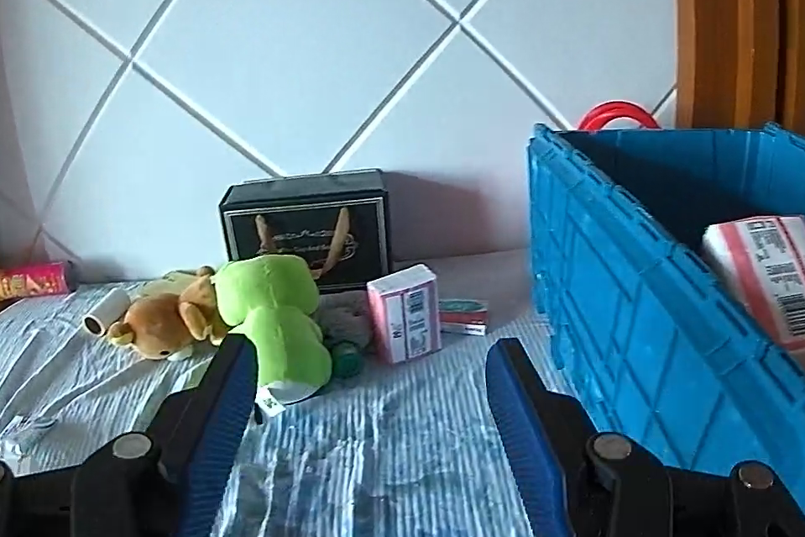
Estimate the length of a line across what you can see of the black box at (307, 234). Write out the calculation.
True size ≈ 27.3 cm
Edge pixels: (225, 243), (387, 227)
Apparent size = √((387 - 225)² + (243 - 227)²) = 163 px
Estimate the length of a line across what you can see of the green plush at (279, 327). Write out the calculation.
True size ≈ 19.3 cm
Edge pixels: (250, 258), (309, 395)
Apparent size = √((309 - 250)² + (395 - 258)²) = 149 px
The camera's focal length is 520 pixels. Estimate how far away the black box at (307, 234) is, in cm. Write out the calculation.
Distance from the camera = focal length × true size / apparent size = 520 × 27.3 / 163 = 87.1 cm
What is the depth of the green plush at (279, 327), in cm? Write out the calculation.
Distance from the camera = focal length × true size / apparent size = 520 × 19.3 / 149 = 67.4 cm
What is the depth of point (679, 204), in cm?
64.6
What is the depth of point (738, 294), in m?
0.25
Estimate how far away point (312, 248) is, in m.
0.86
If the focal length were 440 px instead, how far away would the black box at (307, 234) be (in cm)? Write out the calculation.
Distance from the camera = focal length × true size / apparent size = 440 × 27.3 / 163 = 73.7 cm
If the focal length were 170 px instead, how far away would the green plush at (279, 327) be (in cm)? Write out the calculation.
Distance from the camera = focal length × true size / apparent size = 170 × 19.3 / 149 = 22.0 cm
